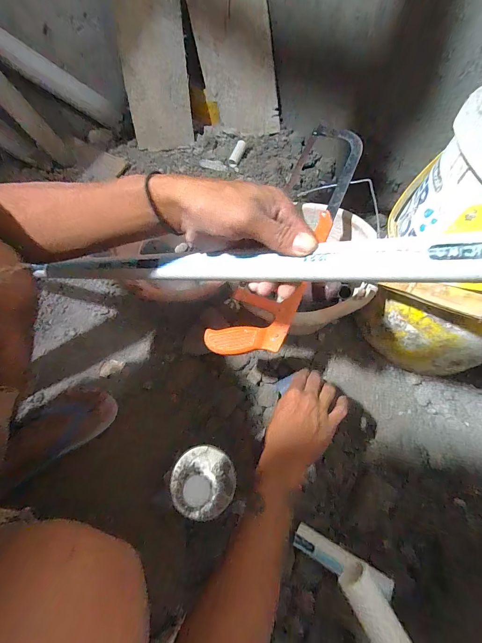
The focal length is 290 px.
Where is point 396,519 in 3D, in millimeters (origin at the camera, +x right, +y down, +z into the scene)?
(238, 302, 449)

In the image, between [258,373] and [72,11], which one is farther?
[72,11]

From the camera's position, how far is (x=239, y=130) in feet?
3.619

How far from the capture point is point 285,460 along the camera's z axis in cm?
34.7

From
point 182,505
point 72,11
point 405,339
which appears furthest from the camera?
point 72,11

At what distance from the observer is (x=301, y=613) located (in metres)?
0.410

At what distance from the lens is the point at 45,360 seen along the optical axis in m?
0.680

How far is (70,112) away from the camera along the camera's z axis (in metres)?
1.038

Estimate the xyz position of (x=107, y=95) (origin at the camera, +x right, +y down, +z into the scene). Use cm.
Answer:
(-46.5, -78.7, 102.4)

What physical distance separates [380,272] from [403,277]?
1.6cm

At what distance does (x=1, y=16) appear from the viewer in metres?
0.873

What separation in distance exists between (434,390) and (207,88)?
3.870 ft

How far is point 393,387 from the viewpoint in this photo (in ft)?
1.794

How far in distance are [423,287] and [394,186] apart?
51.7 centimetres

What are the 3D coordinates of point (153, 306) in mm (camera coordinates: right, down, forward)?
(-211, -35, 707)

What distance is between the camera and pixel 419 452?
0.500m

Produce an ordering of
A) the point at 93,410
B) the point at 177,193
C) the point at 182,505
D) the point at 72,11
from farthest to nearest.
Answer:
1. the point at 72,11
2. the point at 93,410
3. the point at 182,505
4. the point at 177,193

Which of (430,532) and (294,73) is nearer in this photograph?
(430,532)

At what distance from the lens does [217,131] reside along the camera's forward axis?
108.1 centimetres

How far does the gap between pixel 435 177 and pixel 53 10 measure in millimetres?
1260

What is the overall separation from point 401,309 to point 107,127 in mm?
1163

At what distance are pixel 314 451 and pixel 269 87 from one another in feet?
3.694

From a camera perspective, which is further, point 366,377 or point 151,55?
point 151,55
